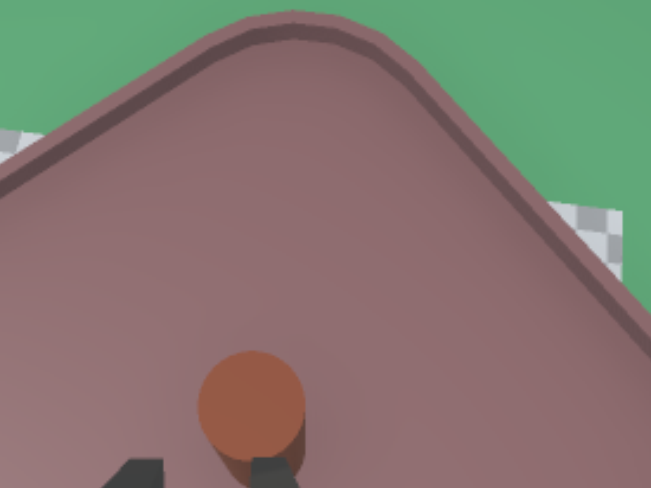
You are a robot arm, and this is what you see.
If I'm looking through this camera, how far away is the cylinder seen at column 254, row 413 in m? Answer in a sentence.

From where the picture was taken, the cylinder seen at column 254, row 413 is about 0.251 metres away.

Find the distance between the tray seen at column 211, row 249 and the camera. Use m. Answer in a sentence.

In camera coordinates, the tray seen at column 211, row 249 has a depth of 0.352 metres.

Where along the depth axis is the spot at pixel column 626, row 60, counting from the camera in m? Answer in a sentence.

The z-distance from the camera to the spot at pixel column 626, row 60 is 0.386 metres.

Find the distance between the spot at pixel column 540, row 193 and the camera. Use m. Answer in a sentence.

From the viewpoint of this photo, the spot at pixel column 540, row 193 is 0.366 metres away.

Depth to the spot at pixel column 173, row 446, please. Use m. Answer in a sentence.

From the viewpoint of this photo, the spot at pixel column 173, row 446 is 0.329 metres away.

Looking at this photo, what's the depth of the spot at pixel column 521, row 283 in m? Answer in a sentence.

Seen from the camera, the spot at pixel column 521, row 283 lies at a depth of 0.351 metres.

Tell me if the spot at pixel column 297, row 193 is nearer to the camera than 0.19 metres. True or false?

False

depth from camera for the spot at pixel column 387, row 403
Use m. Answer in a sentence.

The depth of the spot at pixel column 387, row 403 is 0.336 metres.

